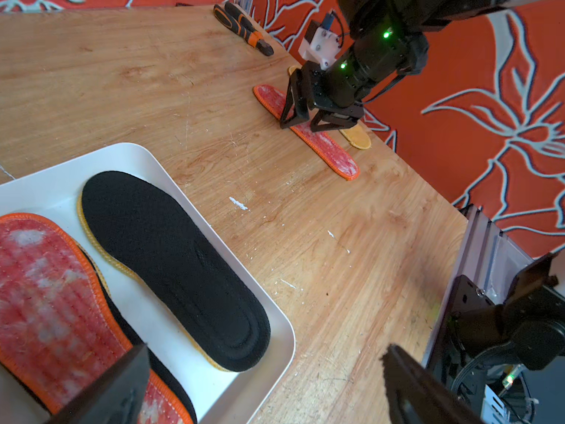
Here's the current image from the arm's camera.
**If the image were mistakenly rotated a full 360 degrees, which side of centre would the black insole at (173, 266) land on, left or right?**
Left

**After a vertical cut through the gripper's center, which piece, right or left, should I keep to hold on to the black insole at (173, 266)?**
Left

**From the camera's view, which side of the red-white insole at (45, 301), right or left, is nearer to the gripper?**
Right

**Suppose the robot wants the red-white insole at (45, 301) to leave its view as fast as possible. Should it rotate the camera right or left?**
Right

